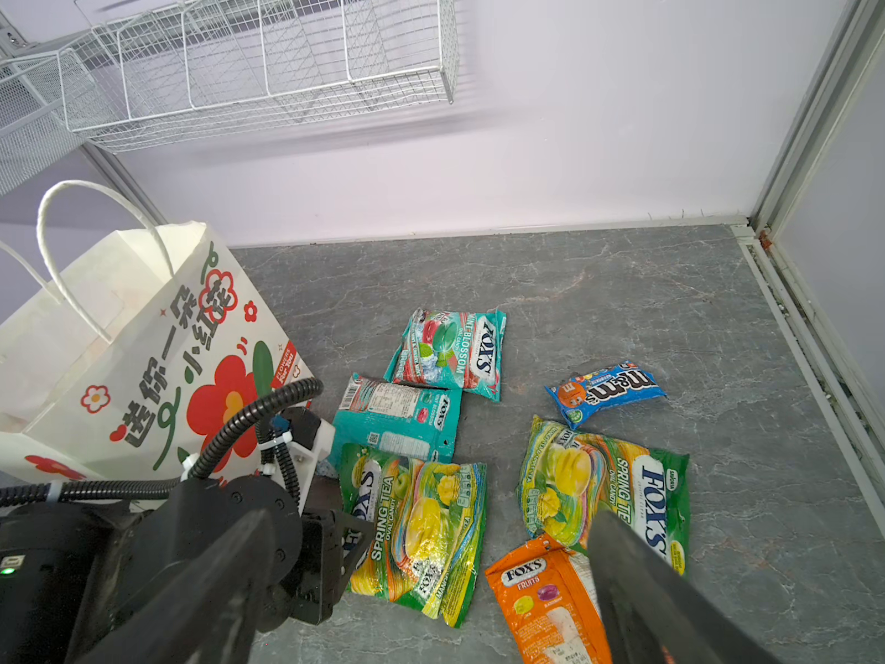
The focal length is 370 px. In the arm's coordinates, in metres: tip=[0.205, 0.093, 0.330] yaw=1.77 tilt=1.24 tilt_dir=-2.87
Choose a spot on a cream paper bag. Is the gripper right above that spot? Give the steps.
Cream paper bag: pixel (122, 356)
Where the gripper would land: (506, 649)
Error right in the image ≈ -0.240 m
Error up in the image ≈ 0.143 m
Image right, in the arm's axes = (cos(yaw), sin(yaw)) = (cos(1.77), sin(1.77)) = (-0.198, 0.980)
Image up, in the arm's axes = (-sin(yaw), cos(yaw)) = (-0.980, -0.198)
Move = error right · image right + error up · image up = -0.240 · (-0.198, 0.980) + 0.143 · (-0.980, -0.198) = (-0.093, -0.264) m
Goal = tip + move = (0.205, 0.093) + (-0.093, -0.264) = (0.112, -0.171) m
Length of the move = √((-0.093)² + (-0.264)²) = 0.280 m
Lined up (within 0.02 m)? 0.280 ≥ 0.02, so no
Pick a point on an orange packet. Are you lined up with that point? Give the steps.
Orange packet: pixel (541, 603)
Where the gripper would land: (506, 649)
Error right in the image ≈ 0.035 m
Error up in the image ≈ 0.026 m
Image right, in the arm's axes = (cos(yaw), sin(yaw)) = (cos(1.77), sin(1.77)) = (-0.198, 0.980)
Image up, in the arm's axes = (-sin(yaw), cos(yaw)) = (-0.980, -0.198)
Move = error right · image right + error up · image up = 0.035 · (-0.198, 0.980) + 0.026 · (-0.980, -0.198) = (-0.032, 0.029) m
Goal = tip + move = (0.205, 0.093) + (-0.032, 0.029) = (0.173, 0.122) m
Length of the move = √((-0.032)² + 0.029²) = 0.043 m
Lined up (within 0.02 m)? 0.043 ≥ 0.02, so no
